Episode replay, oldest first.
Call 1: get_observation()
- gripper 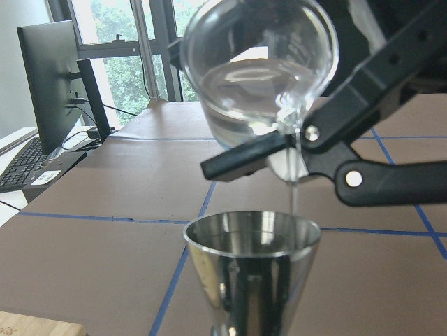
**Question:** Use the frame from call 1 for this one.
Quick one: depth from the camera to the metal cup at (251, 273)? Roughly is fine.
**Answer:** 17 cm

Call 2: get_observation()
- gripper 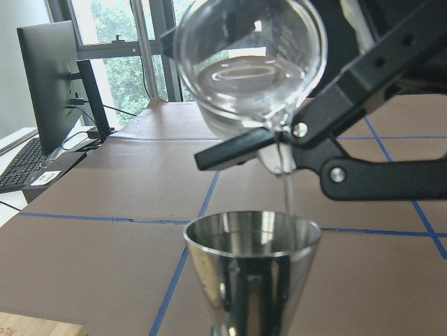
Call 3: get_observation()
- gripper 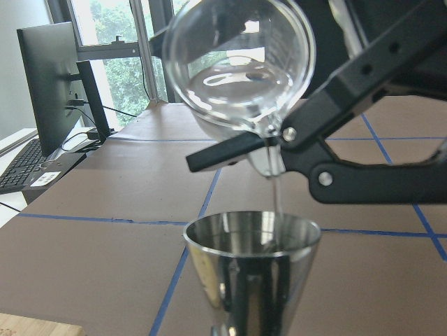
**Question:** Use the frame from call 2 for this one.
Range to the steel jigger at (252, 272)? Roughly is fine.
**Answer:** 17 cm

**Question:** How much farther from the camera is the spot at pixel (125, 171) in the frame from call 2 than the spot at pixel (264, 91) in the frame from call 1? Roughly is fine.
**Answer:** 70 cm

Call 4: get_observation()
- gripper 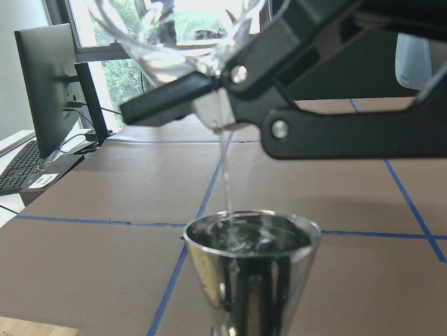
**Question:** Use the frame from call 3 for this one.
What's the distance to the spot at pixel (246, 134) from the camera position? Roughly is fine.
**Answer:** 19 cm

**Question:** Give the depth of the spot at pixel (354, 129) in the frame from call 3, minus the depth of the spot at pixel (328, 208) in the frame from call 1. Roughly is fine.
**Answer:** 33 cm

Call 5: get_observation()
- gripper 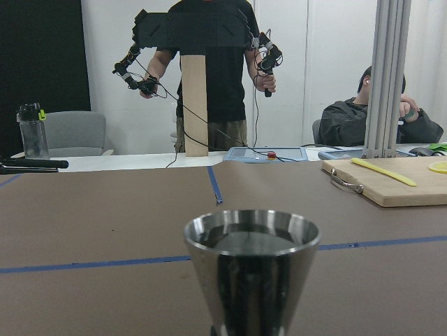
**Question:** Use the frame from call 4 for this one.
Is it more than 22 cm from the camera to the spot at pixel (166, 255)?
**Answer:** yep

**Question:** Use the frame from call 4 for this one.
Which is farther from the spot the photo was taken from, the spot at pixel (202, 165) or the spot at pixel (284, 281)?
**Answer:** the spot at pixel (202, 165)

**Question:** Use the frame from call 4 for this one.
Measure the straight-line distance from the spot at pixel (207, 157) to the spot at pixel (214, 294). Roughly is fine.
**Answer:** 64 cm

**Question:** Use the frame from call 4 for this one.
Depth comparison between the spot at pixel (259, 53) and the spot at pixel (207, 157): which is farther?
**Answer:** the spot at pixel (207, 157)

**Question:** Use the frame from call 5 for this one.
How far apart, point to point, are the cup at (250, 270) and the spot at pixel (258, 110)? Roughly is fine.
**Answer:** 256 cm

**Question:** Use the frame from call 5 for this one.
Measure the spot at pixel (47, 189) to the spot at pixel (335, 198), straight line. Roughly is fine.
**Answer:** 50 cm

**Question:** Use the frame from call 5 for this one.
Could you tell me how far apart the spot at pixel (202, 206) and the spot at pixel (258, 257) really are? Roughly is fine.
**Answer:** 33 cm

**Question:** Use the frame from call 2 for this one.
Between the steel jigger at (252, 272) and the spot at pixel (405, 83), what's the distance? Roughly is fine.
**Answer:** 12 cm

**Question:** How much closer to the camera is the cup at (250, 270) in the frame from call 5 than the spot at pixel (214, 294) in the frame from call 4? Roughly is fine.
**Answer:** 7 cm

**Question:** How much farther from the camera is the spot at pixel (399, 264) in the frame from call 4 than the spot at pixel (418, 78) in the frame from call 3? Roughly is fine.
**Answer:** 34 cm

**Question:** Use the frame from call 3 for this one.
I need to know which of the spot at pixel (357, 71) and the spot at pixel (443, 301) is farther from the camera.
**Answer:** the spot at pixel (443, 301)

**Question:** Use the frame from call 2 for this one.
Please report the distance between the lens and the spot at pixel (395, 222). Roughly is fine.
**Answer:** 56 cm

